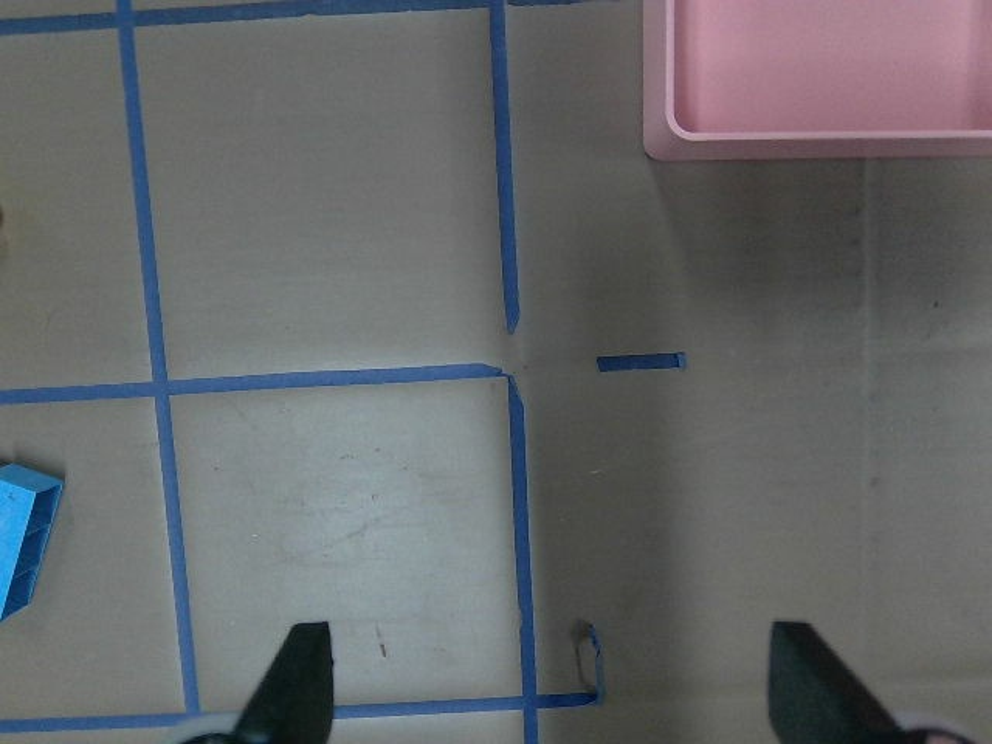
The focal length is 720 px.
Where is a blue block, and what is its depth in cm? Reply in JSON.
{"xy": [24, 535], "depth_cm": 46.9}
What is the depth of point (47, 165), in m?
0.473
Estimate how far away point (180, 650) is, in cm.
50.9
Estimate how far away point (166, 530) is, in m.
0.500
